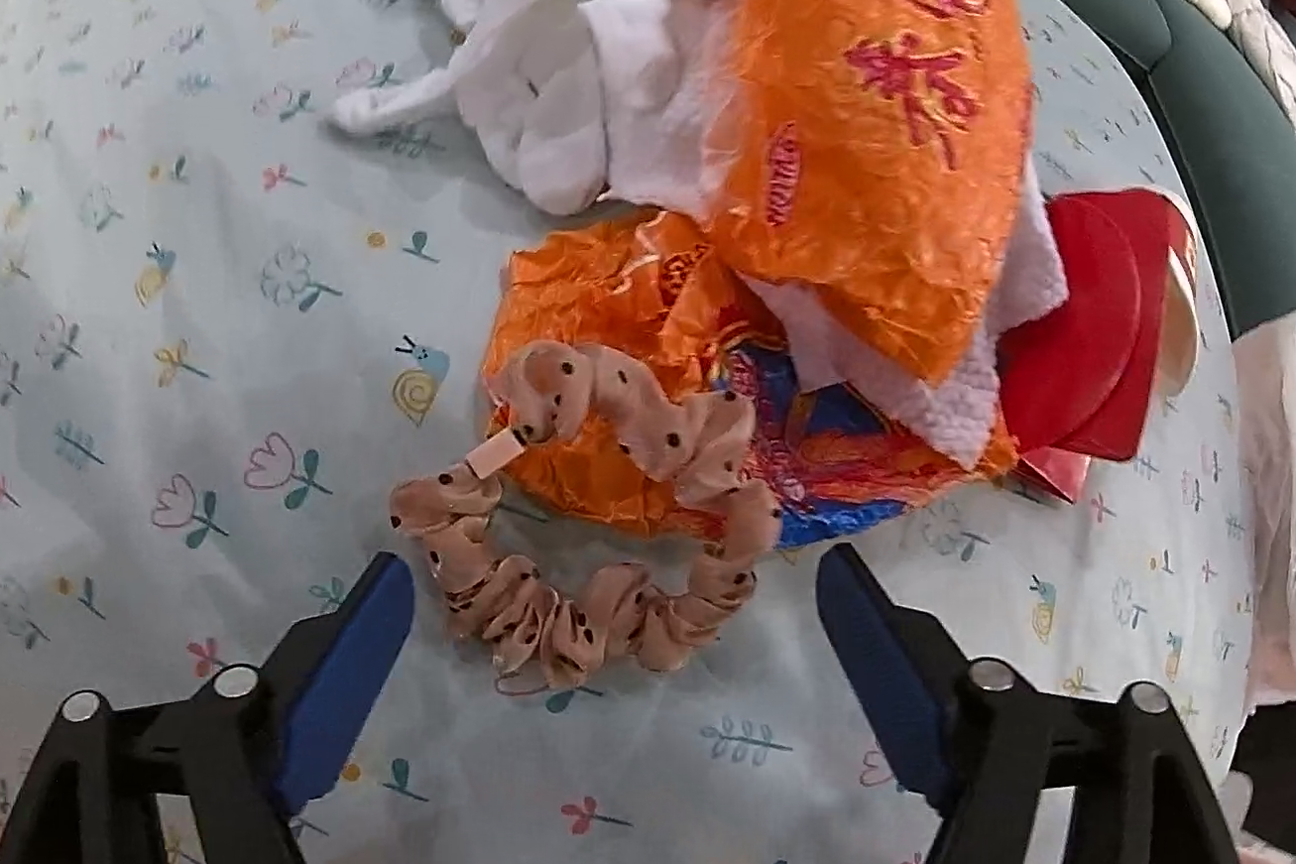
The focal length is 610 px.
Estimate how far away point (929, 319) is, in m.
0.117
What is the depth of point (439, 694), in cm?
12.1
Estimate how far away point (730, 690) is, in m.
0.130
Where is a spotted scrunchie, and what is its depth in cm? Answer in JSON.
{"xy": [694, 442], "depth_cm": 11.2}
